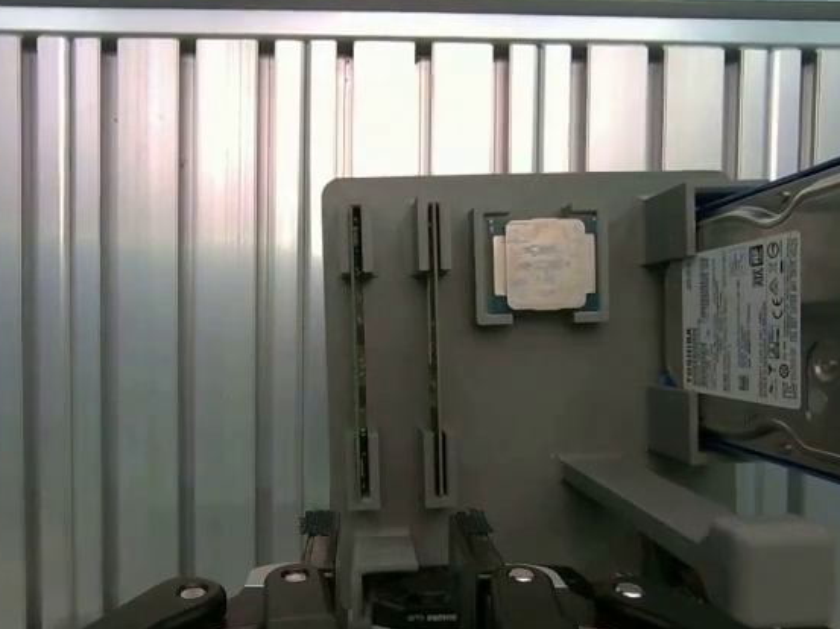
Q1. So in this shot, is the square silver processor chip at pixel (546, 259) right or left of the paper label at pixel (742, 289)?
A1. left

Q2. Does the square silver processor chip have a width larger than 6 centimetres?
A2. no

